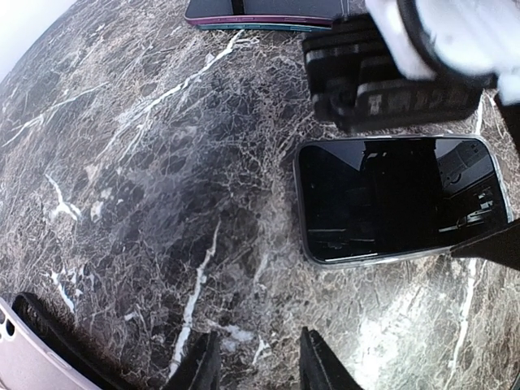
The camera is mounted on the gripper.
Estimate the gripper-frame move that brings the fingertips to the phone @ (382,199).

right: 7.2 cm, up: 2.4 cm and forward: 7.5 cm

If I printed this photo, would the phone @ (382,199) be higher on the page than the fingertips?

yes

